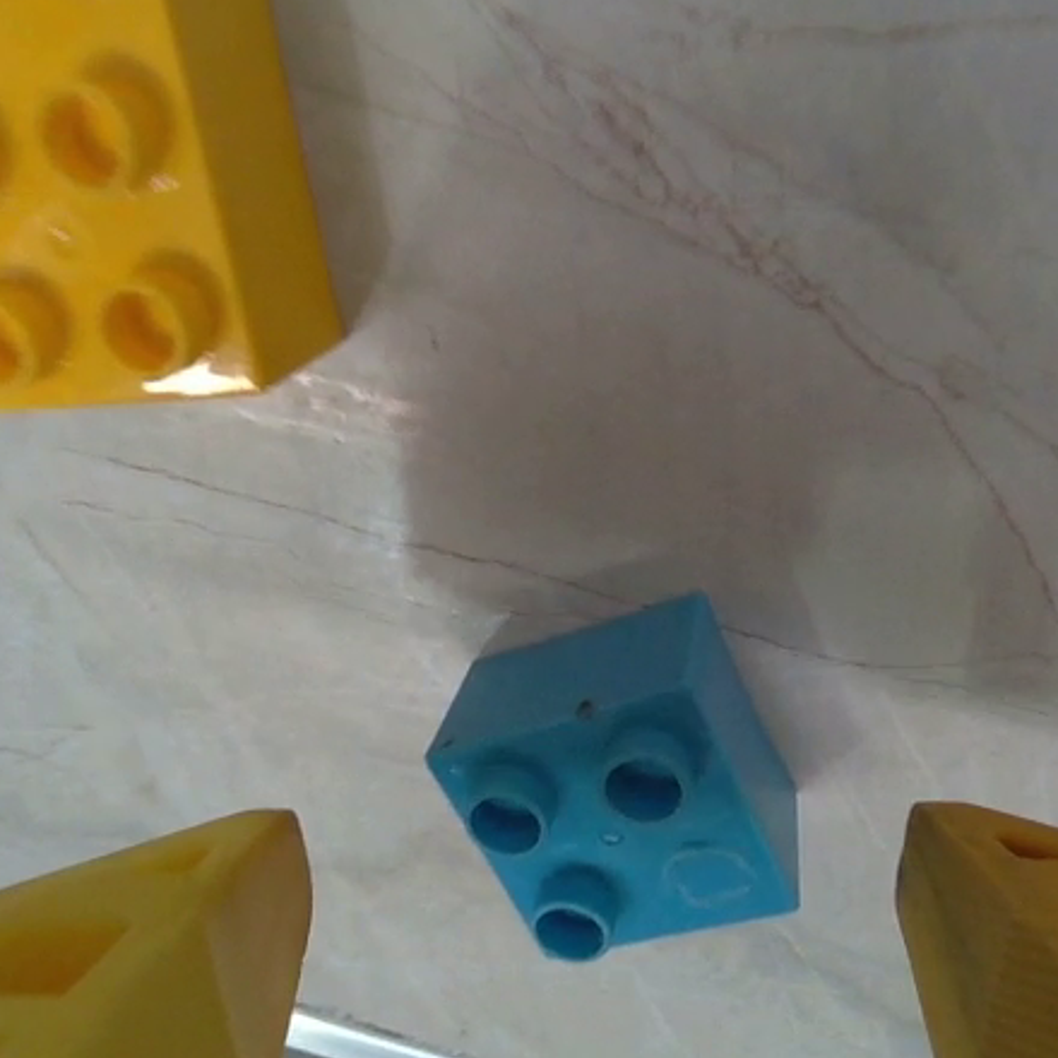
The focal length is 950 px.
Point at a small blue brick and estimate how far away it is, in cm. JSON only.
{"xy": [621, 804], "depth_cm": 9.6}
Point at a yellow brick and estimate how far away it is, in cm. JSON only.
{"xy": [78, 152], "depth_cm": 8.1}
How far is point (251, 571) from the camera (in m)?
0.121
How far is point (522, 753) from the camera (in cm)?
10.1
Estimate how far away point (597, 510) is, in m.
0.108
